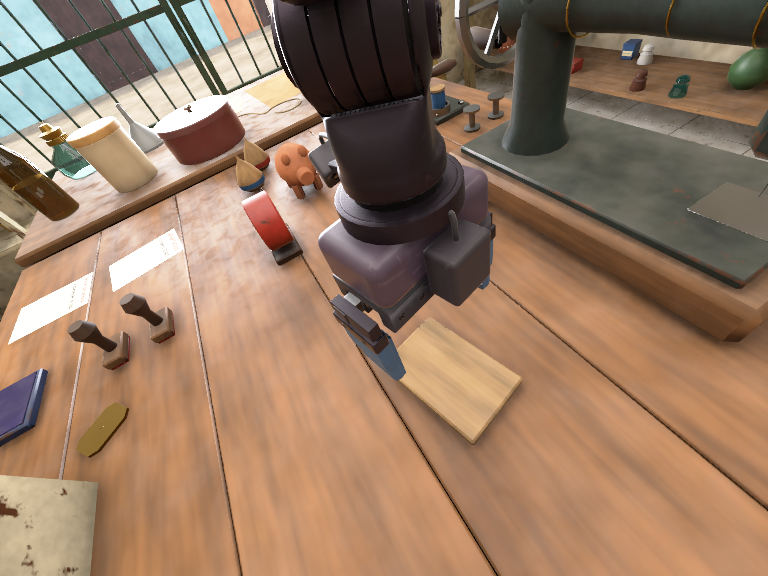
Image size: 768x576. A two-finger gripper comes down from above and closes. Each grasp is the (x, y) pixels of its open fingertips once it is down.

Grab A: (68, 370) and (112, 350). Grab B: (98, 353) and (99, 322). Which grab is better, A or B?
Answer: B

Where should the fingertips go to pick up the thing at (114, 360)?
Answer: [[80, 347], [113, 328]]

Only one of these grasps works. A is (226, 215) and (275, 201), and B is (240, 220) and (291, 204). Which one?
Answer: B

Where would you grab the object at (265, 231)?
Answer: [[248, 229], [285, 210]]

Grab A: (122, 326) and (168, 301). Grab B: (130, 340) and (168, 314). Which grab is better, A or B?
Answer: A

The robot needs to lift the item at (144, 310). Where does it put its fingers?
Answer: [[129, 320], [161, 303]]

